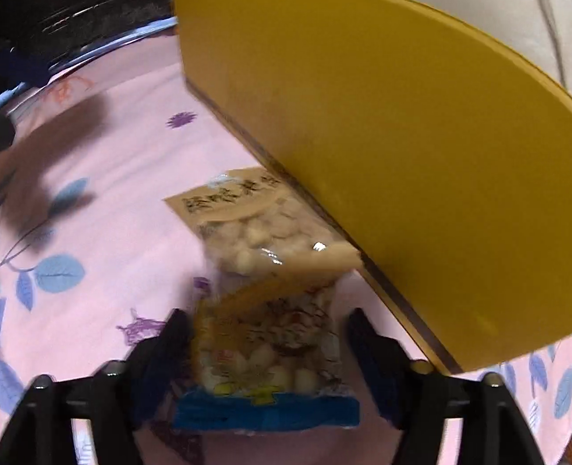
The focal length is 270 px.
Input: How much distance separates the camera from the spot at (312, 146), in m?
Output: Roughly 0.112m from the viewpoint.
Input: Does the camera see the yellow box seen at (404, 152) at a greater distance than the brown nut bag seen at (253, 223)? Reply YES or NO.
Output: NO
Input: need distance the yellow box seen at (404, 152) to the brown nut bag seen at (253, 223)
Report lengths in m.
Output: Somewhere around 0.074m.
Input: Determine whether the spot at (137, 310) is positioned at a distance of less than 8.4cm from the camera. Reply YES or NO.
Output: NO
